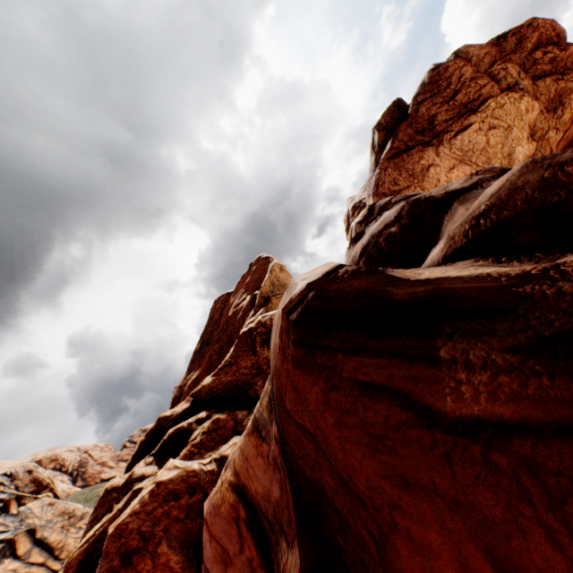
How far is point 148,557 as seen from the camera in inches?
337

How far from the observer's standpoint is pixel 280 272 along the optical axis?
22297 mm

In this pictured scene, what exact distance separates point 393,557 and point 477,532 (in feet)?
2.49

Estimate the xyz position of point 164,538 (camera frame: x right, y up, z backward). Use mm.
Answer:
(-3829, -7897, -8977)

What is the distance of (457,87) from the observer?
2389 centimetres

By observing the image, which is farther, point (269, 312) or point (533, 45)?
point (533, 45)

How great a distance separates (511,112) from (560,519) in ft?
93.0

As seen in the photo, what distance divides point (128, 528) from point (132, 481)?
3.57 m

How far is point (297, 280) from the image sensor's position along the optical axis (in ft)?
17.2

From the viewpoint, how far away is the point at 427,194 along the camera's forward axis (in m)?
7.04

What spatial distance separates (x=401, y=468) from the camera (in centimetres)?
232

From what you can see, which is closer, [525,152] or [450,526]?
[450,526]

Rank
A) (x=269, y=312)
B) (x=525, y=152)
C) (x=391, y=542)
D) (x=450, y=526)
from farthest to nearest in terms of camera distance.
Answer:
(x=525, y=152), (x=269, y=312), (x=391, y=542), (x=450, y=526)

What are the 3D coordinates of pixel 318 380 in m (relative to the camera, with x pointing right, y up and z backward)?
(0.38, -1.12, -3.40)

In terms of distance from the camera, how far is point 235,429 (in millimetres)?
13180

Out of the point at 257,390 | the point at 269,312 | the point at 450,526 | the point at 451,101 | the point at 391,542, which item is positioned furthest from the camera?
the point at 451,101

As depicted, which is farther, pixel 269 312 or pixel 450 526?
pixel 269 312

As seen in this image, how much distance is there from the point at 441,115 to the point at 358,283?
28.4 m

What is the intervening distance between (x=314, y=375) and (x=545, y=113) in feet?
104

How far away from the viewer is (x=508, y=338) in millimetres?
2451

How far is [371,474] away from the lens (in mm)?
2469

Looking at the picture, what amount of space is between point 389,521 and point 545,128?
3223 cm

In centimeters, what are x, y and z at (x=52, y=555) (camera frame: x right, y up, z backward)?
(-1880, -2160, -2300)
